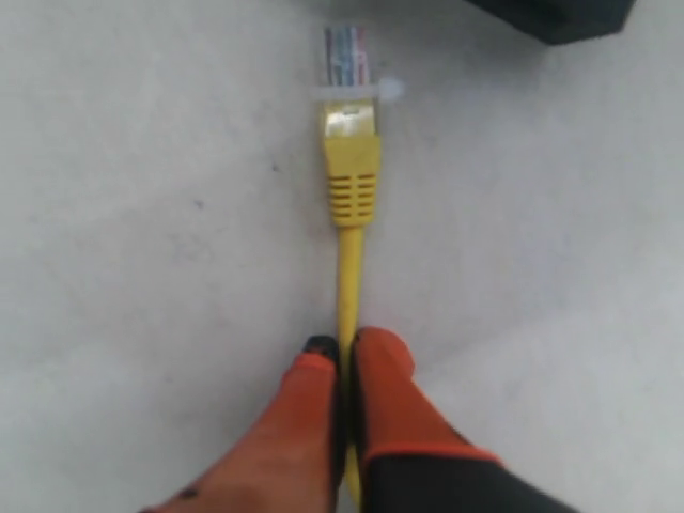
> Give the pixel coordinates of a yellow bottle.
Not visible
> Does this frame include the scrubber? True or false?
False
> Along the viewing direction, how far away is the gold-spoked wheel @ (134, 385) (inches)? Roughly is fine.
Not in frame
